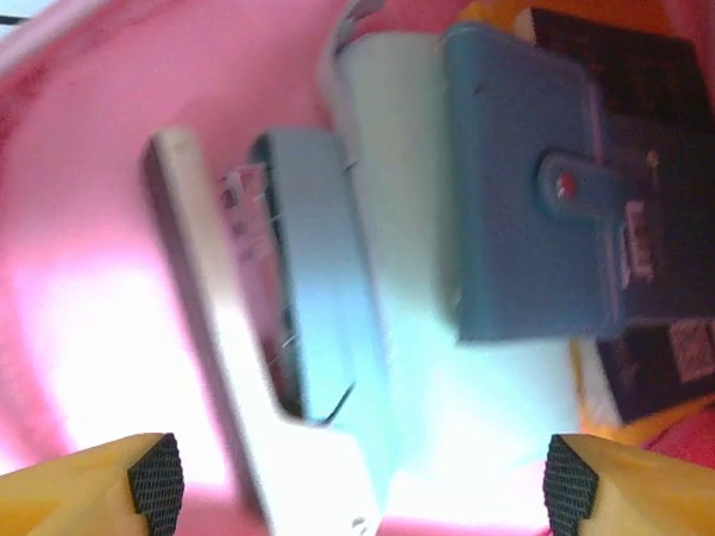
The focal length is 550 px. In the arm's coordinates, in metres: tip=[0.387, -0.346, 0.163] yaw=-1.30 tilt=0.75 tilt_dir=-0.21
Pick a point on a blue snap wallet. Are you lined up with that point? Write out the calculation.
Blue snap wallet: pixel (539, 187)
Spot straight below the gripper: (246, 416)
Gap right in the image ~ 0.089 m
Gap up in the image ~ 0.075 m
Image right, in the arm's axes = (cos(yaw), sin(yaw)) = (cos(-1.30), sin(-1.30)) = (0.267, -0.964)
Image up, in the arm's axes = (-sin(yaw), cos(yaw)) = (0.964, 0.267)
Move = gap right * image right + gap up * image up = 0.089 * (0.267, -0.964) + 0.075 * (0.964, 0.267) = (0.096, -0.066) m
New position = tip + move = (0.387, -0.346) + (0.096, -0.066) = (0.483, -0.412) m
Length of the move = sqrt(0.096**2 + (-0.066)**2) = 0.116 m
Lined up (within 0.02 m)? 0.116 >= 0.02, so no
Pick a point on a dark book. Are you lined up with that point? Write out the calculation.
Dark book: pixel (700, 201)
Spot straight below the gripper: (246, 416)
Gap right in the image ~ 0.198 m
Gap up in the image ~ 0.087 m
Image right, in the arm's axes = (cos(yaw), sin(yaw)) = (cos(-1.30), sin(-1.30)) = (0.267, -0.964)
Image up, in the arm's axes = (-sin(yaw), cos(yaw)) = (0.964, 0.267)
Move = gap right * image right + gap up * image up = 0.198 * (0.267, -0.964) + 0.087 * (0.964, 0.267) = (0.137, -0.168) m
New position = tip + move = (0.387, -0.346) + (0.137, -0.168) = (0.524, -0.514) m
Length of the move = sqrt(0.137**2 + (-0.168)**2) = 0.217 m
Lined up (within 0.02 m)? 0.217 >= 0.02, so no
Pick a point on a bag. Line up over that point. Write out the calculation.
Bag: pixel (64, 271)
Spot straight below the gripper: (246, 416)
Gap right in the image ~ -0.060 m
Gap up in the image ~ 0.050 m
Image right, in the arm's axes = (cos(yaw), sin(yaw)) = (cos(-1.30), sin(-1.30)) = (0.267, -0.964)
Image up, in the arm's axes = (-sin(yaw), cos(yaw)) = (0.964, 0.267)
Move = gap right * image right + gap up * image up = -0.060 * (0.267, -0.964) + 0.050 * (0.964, 0.267) = (0.032, 0.071) m
New position = tip + move = (0.387, -0.346) + (0.032, 0.071) = (0.419, -0.275) m
Length of the move = sqrt(0.032**2 + 0.071**2) = 0.078 m
Already lined up (within 0.02 m)? 0.078 >= 0.02, so no
